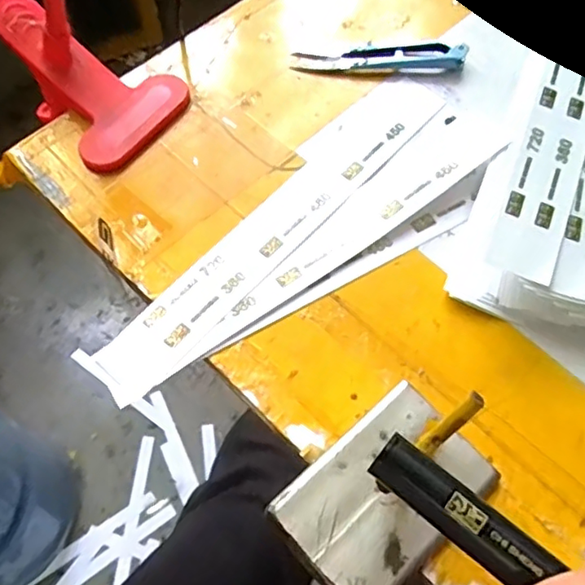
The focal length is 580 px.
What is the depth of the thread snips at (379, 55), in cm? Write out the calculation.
Edges: (290, 57), (467, 57)
True size ≈ 10.6 cm
Size in the image = 467 − 290 = 177 px
Depth = focal length × true size ÷ size in the image = 580 × 10.6 ÷ 177 = 34.7 cm
